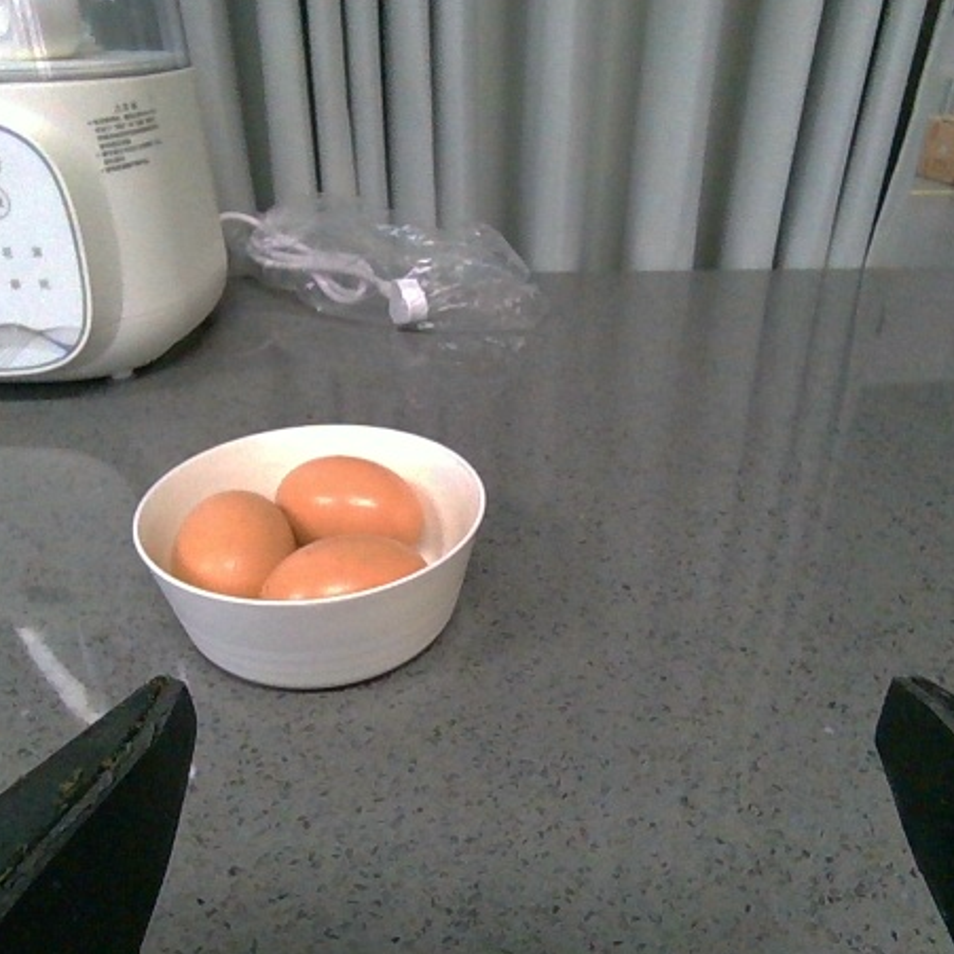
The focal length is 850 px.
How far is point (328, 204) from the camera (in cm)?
68.0
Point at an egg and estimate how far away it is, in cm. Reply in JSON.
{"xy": [235, 538], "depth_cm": 28.1}
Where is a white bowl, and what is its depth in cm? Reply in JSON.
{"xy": [339, 639], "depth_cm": 25.5}
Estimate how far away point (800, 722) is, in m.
0.263
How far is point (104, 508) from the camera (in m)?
0.381
